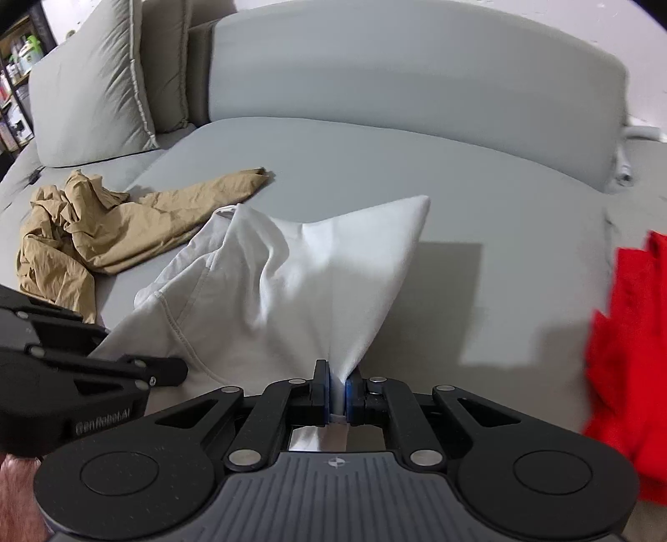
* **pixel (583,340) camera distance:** 8.6 inches
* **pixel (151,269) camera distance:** 12.2 inches
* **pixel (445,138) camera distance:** 17.7 inches
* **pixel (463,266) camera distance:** 11.0 inches
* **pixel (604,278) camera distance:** 10.2 inches
